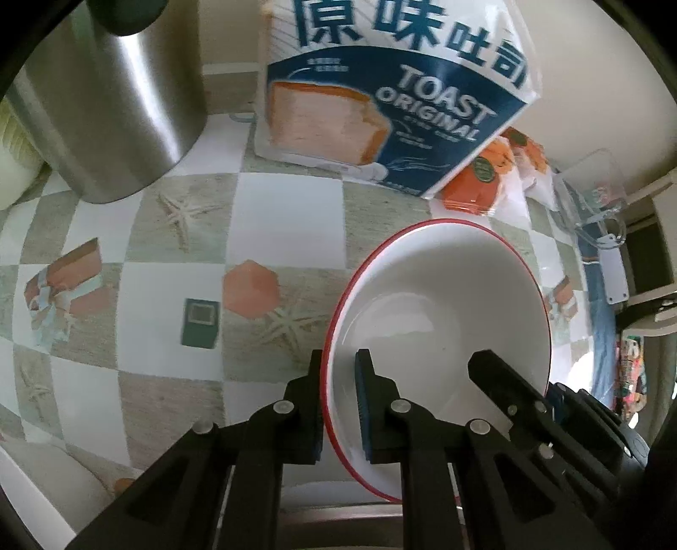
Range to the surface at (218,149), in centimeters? ~14.1cm.
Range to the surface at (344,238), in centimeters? ~14.9cm.
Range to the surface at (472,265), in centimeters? ~11.8cm.
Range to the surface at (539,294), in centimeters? ~9.8cm.
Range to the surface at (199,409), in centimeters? ~11.0cm.
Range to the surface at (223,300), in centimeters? ~12.5cm.
